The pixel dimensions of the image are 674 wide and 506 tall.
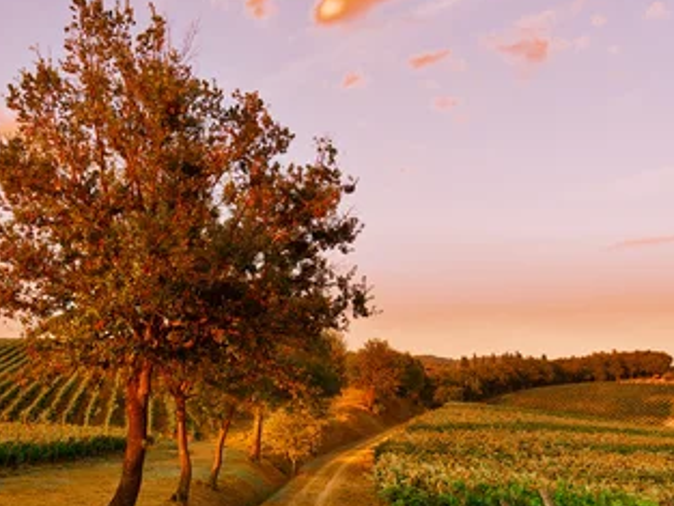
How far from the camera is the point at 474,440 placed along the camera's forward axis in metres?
51.6

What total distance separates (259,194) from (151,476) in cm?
3015

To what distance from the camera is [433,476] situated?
2763 cm

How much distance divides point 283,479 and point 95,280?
39772 mm

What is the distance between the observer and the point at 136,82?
20.0 meters

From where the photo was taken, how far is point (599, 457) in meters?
43.3

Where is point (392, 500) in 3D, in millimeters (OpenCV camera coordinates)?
(2348, 10738, 31382)

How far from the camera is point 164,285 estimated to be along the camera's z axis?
59.0ft

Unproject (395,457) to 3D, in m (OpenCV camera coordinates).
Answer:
(2.99, 10.88, 38.50)

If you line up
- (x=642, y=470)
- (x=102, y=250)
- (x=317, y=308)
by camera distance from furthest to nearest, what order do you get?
(x=642, y=470), (x=317, y=308), (x=102, y=250)

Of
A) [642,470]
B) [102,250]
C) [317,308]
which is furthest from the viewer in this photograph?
[642,470]

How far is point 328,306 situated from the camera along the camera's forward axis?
2298cm

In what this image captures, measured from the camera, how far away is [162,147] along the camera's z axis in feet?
64.1

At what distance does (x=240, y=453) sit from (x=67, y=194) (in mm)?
48876

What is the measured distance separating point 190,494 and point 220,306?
1694cm

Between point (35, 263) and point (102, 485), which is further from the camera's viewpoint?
point (102, 485)

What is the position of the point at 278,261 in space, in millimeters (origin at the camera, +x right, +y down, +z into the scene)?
(-1744, 259, 20974)

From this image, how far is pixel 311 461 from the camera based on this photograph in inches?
2672

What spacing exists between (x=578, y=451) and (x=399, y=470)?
2053cm

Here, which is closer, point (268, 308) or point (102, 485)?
point (268, 308)

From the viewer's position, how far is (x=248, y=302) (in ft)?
67.3

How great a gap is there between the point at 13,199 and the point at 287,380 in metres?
9.42

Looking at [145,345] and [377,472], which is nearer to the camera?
[145,345]
